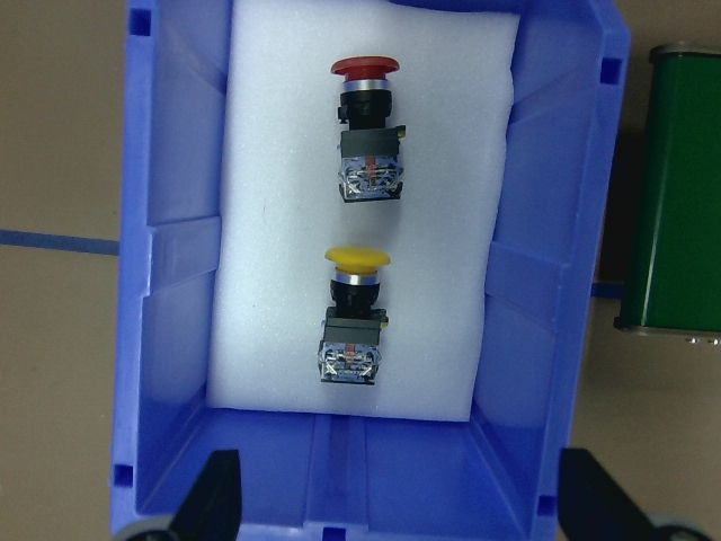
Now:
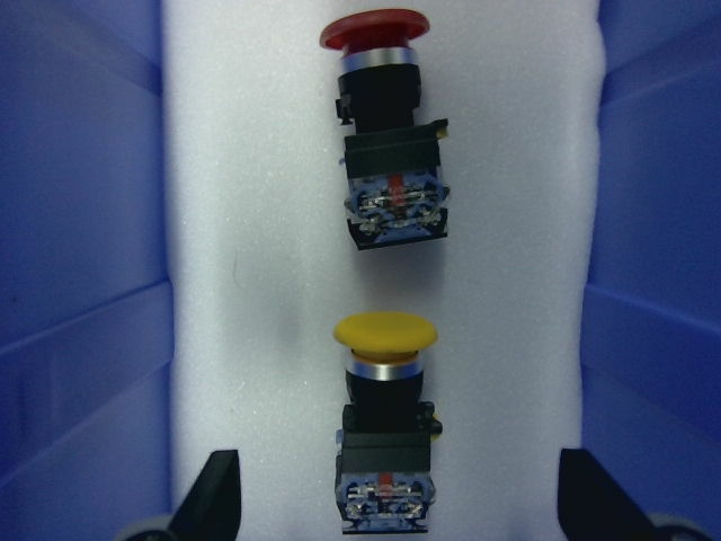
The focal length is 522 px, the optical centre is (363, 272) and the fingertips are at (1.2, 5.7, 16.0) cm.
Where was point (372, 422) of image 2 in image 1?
[345, 312]
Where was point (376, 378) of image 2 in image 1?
[349, 283]
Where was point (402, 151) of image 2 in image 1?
[376, 143]
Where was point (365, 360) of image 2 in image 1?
[343, 272]
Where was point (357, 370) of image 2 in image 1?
[338, 278]
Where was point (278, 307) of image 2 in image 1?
[290, 239]
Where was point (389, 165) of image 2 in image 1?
[367, 151]
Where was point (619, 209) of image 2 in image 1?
[515, 192]
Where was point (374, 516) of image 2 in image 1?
[341, 372]
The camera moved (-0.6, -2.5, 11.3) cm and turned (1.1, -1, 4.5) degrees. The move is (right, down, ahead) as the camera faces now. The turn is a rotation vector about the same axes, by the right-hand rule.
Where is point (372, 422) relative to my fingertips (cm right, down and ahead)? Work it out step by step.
Same point in image 1: (345, 312)
Lens distortion: small
With the camera's turn undone = (345, 312) rotated by (-1.1, 1, -4.5) degrees = (358, 323)
Shift in y = 323 - 422 = -99 px
Pixels from centre = 323 - 272 = 51 px
Depth = (focal length * move down - pixels from centre * move ahead) / shift = (522 * (-2.5) - 51 * 11.3) / (-99) = (-1305 - 576.3) / (-99) = -1881.3 / (-99) = 19.0 cm
Right of the camera = (x - centre x) * depth / focal length = (372 - 363) * 19.0 / 522 = 0.3 cm
Down from the camera = (y - centre y) * depth / focal length = (422 - 272) * 19.0 / 522 = 5.5 cm
Offset = (right, down, depth) - fingertips = (0.3, 5.5, 19.0) - (1.2, 5.7, 16.0) = (-0.9, -0.2, 3.0) cm
Would closing now pinch that exact spot? no
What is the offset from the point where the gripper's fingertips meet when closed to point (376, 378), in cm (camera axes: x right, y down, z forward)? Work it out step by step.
Same point in image 1: (349, 283)
Lens distortion: small
With the camera's turn undone = (349, 283) rotated by (-1.1, 1, -4.5) degrees = (359, 294)
Shift in y = 294 - 378 = -84 px
Pixels from centre = 294 - 272 = 22 px
Depth = (focal length * move down - pixels from centre * move ahead) / shift = (522 * (-2.5) - 22 * 11.3) / (-84) = (-1305 - 248.6) / (-84) = -1553.6 / (-84) = 18.5 cm
Right of the camera = (x - centre x) * depth / focal length = (376 - 363) * 18.5 / 522 = 0.5 cm
Down from the camera = (y - centre y) * depth / focal length = (378 - 272) * 18.5 / 522 = 3.8 cm
Offset = (right, down, depth) - fingertips = (0.5, 3.8, 18.5) - (1.2, 5.7, 16.0) = (-0.7, -1.9, 2.5) cm
Would closing now pinch that exact spot? no
